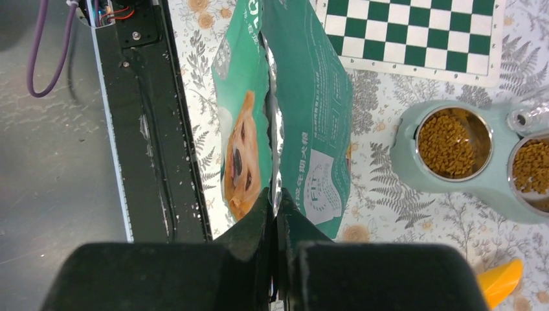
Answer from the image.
range to the pale green feeder at (404, 162): 0.450 m
the spot at pixel (525, 239) distance to camera: 0.465 m
the spot at pixel (415, 19) z distance from camera: 0.499 m
